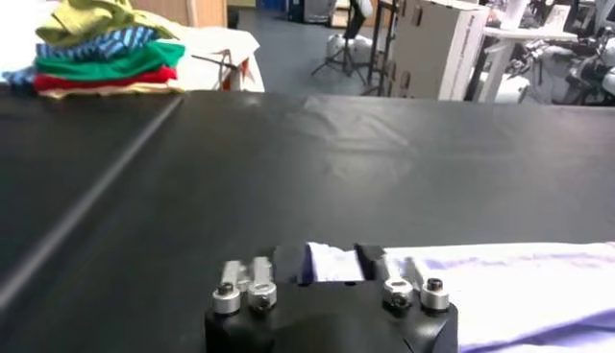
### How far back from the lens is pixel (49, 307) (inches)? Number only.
8.8

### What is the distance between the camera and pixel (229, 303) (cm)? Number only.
14.8

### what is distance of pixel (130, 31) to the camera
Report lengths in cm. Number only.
58.6

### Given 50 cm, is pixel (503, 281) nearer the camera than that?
Yes.

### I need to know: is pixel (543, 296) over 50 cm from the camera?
No.

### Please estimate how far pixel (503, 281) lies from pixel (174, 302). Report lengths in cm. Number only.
25.3

